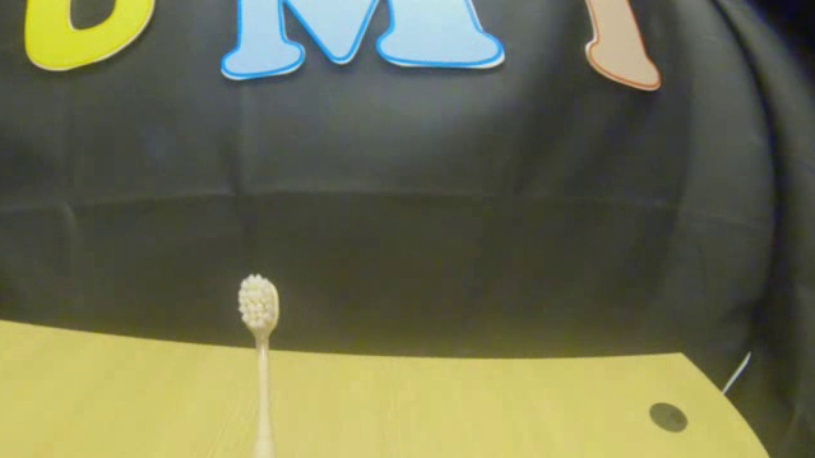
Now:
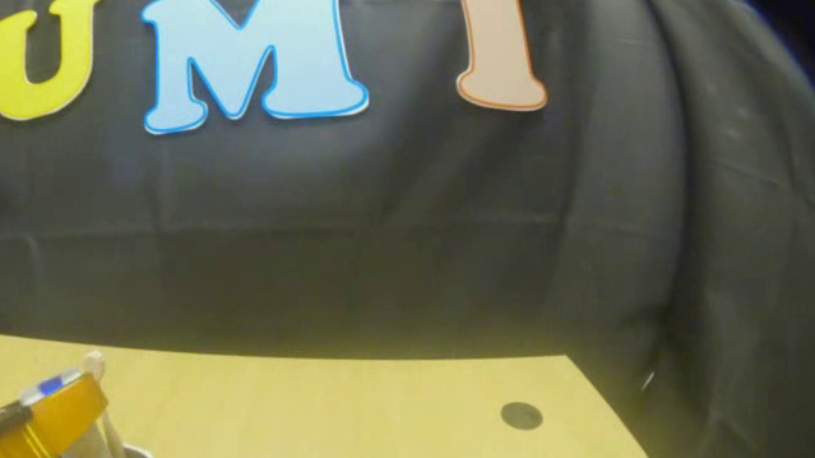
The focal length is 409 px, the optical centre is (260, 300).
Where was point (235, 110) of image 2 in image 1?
[342, 53]
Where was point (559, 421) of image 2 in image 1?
[701, 423]
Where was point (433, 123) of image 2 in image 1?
[563, 90]
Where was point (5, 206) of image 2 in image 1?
[37, 169]
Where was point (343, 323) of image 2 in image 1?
[462, 315]
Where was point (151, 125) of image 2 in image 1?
[230, 69]
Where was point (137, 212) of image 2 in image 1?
[209, 172]
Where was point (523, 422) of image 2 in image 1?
[670, 424]
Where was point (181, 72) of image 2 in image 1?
[271, 11]
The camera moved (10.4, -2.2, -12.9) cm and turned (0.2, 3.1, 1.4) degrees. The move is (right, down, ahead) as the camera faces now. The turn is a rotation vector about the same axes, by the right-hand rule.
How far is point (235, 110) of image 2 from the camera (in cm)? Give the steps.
In image 1: (342, 53)
Lens distortion: too large to triangulate
Depth ≈ 53.6 cm
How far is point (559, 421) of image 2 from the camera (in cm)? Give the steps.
In image 1: (701, 423)
Lens distortion: too large to triangulate
Depth ≈ 35.7 cm
